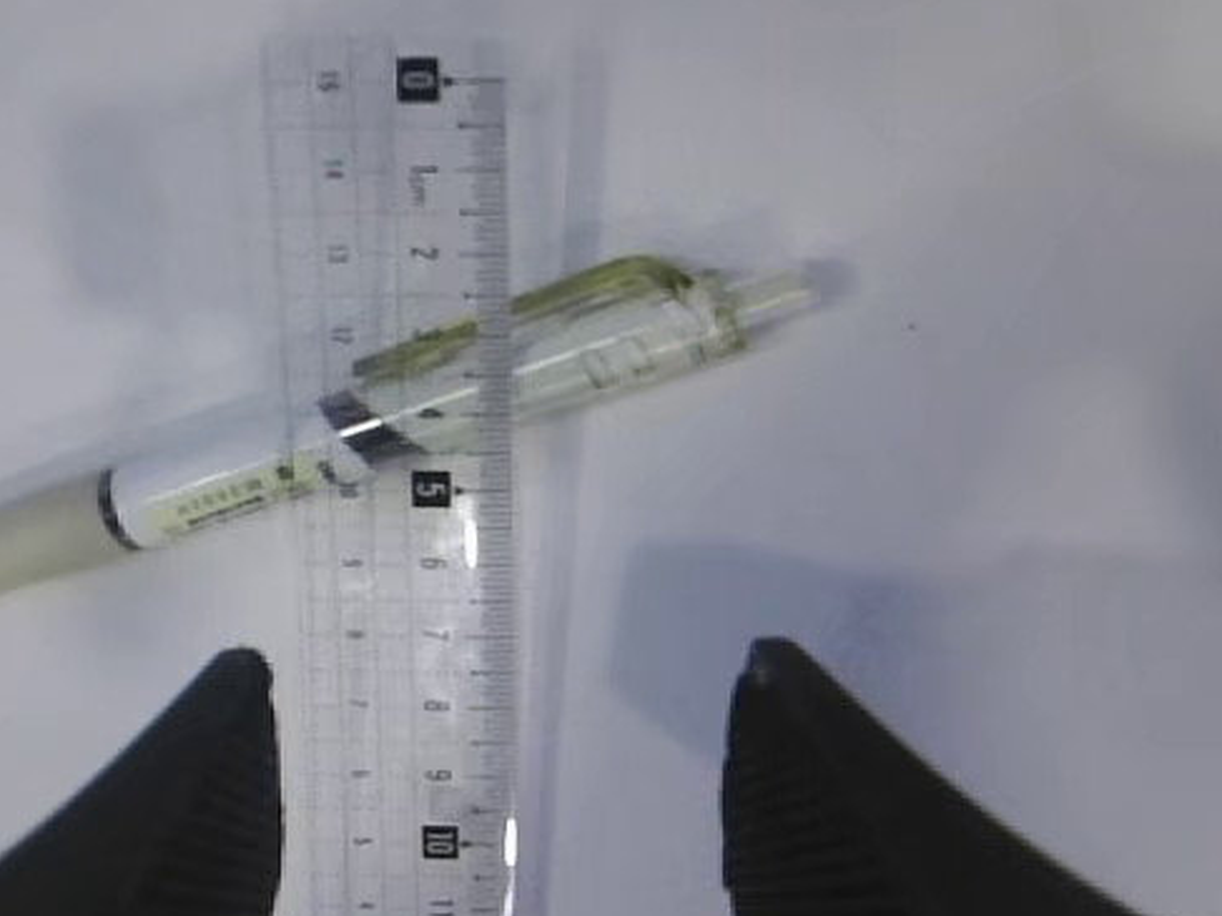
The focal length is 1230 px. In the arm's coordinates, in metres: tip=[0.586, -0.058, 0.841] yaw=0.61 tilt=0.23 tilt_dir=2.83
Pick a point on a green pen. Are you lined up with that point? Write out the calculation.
Green pen: at (297, 458)
Going straight down, the gripper lands at: (536, 524)
Offset right in the picture ≈ -0.031 m
Offset up in the picture ≈ 0.011 m
Picture right, in the arm's axes = (cos(yaw), sin(yaw)) = (cos(0.61), sin(0.61)) = (0.820, 0.573)
Picture up, in the arm's axes = (-sin(yaw), cos(yaw)) = (-0.573, 0.820)
Move = offset right · picture right + offset up · picture up = -0.031 · (0.820, 0.573) + 0.011 · (-0.573, 0.820) = (-0.032, -0.009) m
New position = tip + move = (0.586, -0.058) + (-0.032, -0.009) = (0.554, -0.067) m
Distance to move = √((-0.032)² + (-0.009)²) = 0.033 m
Lined up (within 0.02 m)? 0.033 ≥ 0.02, so no
